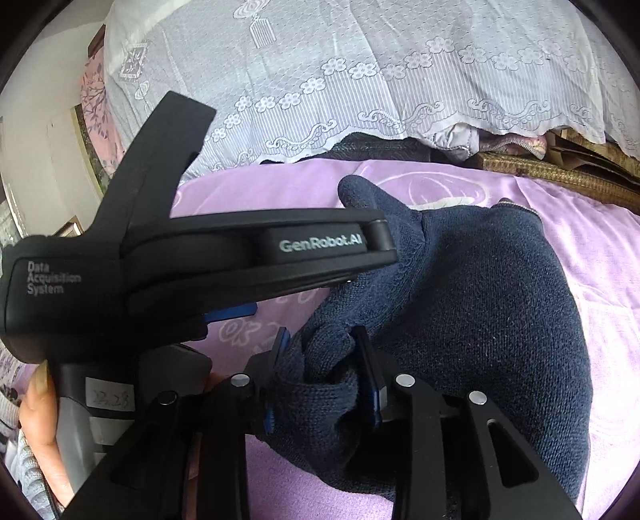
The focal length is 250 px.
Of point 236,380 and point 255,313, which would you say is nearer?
point 236,380

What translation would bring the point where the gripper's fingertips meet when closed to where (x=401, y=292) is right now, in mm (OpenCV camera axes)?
(45, -25, 10)

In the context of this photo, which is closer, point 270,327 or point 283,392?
point 283,392

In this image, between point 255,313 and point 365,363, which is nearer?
point 365,363

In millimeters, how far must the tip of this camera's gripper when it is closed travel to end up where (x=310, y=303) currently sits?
65

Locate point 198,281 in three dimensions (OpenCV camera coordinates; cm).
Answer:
(-2.8, 0.2, 5.1)

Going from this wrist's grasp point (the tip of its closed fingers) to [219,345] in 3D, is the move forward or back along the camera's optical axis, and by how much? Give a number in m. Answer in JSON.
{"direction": "forward", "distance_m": 0.044}

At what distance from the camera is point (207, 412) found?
6.5 cm

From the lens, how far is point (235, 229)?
5.8cm

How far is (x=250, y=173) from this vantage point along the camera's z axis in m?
0.457

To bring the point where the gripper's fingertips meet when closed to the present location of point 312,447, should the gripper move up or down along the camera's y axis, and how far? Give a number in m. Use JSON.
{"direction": "down", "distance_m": 0.026}

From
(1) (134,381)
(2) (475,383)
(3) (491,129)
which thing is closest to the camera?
(1) (134,381)

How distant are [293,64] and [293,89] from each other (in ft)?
0.203

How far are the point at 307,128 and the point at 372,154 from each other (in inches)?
6.05

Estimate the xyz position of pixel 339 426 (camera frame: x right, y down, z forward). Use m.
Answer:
(0.006, 0.057, 0.078)

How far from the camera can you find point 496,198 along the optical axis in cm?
22.1

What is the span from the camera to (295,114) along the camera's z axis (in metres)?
0.455

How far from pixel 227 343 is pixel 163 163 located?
146mm

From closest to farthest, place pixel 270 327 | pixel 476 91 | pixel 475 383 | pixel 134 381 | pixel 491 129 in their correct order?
pixel 134 381
pixel 475 383
pixel 270 327
pixel 476 91
pixel 491 129

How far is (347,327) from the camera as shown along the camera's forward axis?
108 millimetres

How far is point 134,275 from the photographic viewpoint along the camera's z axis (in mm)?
44

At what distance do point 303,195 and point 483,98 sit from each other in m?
0.374

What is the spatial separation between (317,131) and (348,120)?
74mm

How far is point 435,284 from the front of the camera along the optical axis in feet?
0.443

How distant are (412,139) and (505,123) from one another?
207 mm

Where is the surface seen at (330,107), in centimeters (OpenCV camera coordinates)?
(1.7, -34.3, 42.9)

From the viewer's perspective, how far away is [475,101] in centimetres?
29.5
